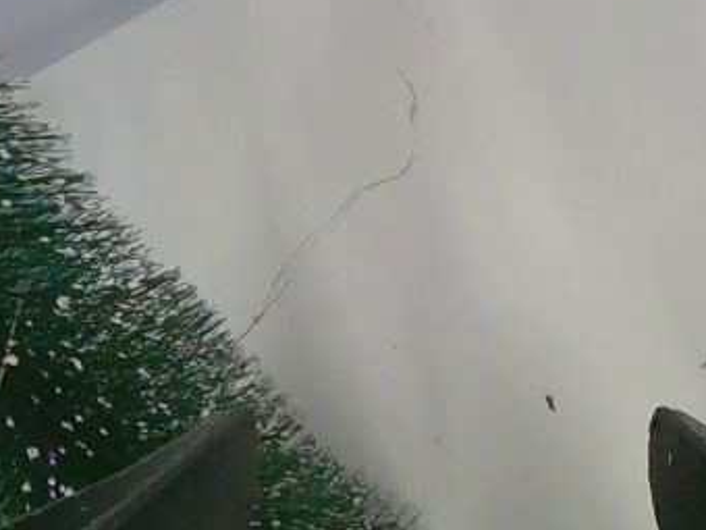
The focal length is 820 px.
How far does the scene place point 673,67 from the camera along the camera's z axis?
0.491 meters

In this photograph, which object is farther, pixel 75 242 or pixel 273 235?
pixel 273 235

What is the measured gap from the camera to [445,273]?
1.633ft

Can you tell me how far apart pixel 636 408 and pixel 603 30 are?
25.7 centimetres

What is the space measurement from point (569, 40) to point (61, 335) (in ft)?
1.458

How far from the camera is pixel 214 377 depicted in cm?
20.1

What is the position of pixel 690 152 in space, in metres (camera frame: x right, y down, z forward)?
(0.197, -0.066, 0.461)

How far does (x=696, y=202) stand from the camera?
0.445 m

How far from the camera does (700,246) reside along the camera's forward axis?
17.03 inches

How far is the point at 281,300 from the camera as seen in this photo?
1.784 feet

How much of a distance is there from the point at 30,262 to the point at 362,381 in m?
0.334

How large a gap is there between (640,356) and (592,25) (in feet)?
0.765

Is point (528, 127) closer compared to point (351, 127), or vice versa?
point (528, 127)

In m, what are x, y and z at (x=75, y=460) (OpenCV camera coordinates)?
(-0.058, 0.042, 0.178)

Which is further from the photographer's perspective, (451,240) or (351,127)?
(351,127)

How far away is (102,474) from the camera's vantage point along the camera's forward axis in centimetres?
17.9

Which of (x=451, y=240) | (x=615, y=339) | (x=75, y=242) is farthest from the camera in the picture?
(x=451, y=240)

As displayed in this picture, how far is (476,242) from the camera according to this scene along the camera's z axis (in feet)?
1.633

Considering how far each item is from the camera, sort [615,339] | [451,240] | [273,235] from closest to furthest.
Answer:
[615,339] < [451,240] < [273,235]

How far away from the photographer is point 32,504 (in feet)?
0.585

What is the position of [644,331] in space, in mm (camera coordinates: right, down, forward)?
(159, 36, 426)

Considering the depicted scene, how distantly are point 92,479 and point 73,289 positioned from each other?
0.134 feet

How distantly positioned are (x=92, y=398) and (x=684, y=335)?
332 mm
